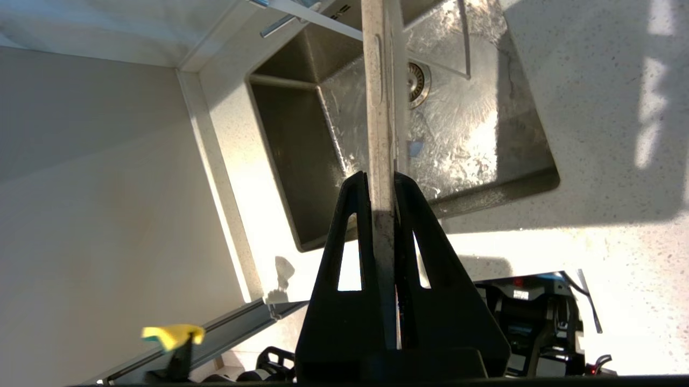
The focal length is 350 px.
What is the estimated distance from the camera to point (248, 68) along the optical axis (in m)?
0.771

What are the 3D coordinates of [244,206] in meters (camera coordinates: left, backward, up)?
(0.248, -0.841, -0.025)

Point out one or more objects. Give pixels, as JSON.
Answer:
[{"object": "board", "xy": [381, 107]}]

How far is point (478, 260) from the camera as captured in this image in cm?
49.1

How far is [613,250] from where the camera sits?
0.388 meters

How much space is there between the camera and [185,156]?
80.5 cm

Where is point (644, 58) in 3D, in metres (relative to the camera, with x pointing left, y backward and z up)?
(-0.304, -0.346, 0.141)

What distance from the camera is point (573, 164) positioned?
0.399 m

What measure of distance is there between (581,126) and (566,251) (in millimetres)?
151

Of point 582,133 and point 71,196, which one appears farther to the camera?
point 71,196

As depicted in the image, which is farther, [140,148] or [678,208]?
[140,148]

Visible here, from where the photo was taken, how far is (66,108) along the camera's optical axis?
66.5 centimetres

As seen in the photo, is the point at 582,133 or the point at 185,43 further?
the point at 185,43

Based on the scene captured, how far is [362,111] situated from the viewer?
33.78 inches

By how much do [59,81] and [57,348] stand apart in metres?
0.496

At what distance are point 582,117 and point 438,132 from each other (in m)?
0.362

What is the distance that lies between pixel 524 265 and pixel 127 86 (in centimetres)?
84.4

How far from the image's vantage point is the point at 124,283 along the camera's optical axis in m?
0.658
